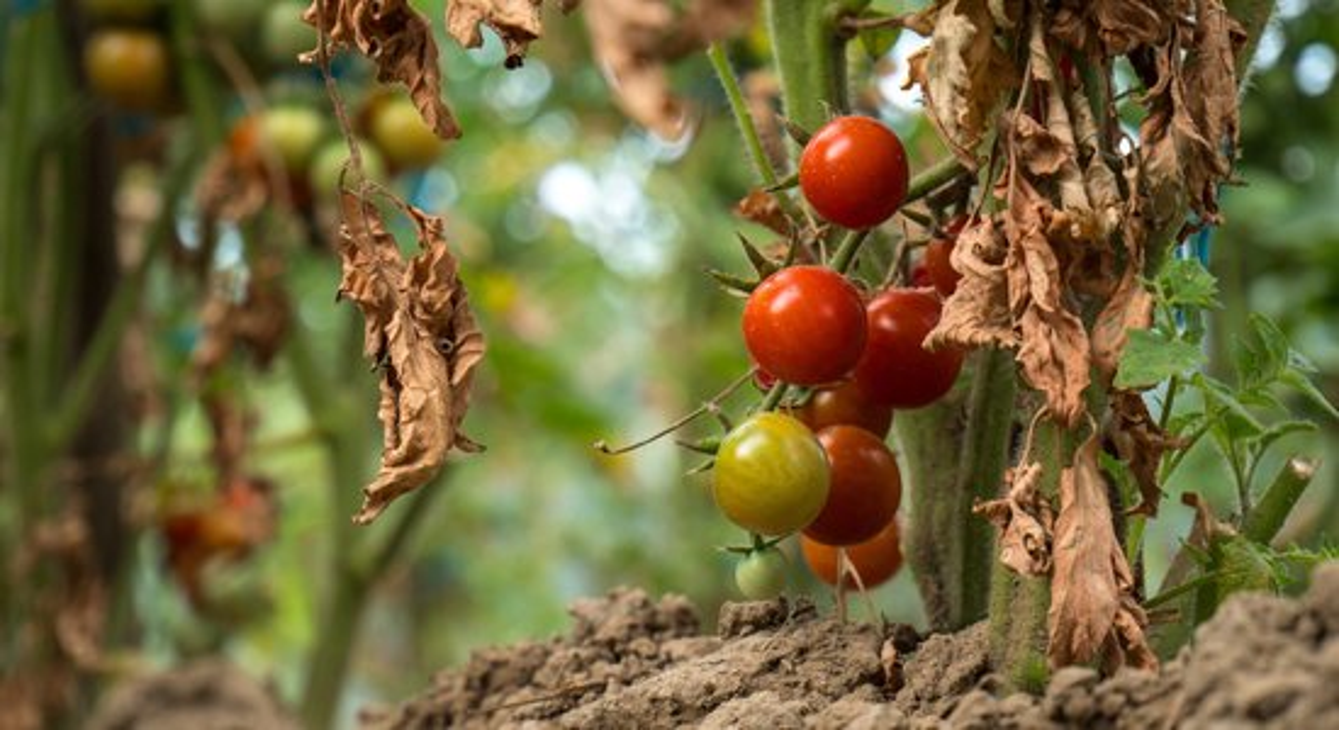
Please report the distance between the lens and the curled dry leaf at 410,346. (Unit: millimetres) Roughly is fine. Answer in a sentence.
Judging by eye, the curled dry leaf at 410,346 is 774 mm from the camera.

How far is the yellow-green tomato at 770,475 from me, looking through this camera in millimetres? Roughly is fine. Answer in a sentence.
The range from the camera to the yellow-green tomato at 770,475 is 776 mm.

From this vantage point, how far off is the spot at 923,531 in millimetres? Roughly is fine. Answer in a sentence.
Measured from the camera, the spot at 923,531 is 865 mm away.

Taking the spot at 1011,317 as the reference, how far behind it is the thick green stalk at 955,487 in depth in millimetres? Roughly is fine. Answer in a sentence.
The distance from the camera to the thick green stalk at 955,487 exceeds that to the spot at 1011,317 by 122 mm.

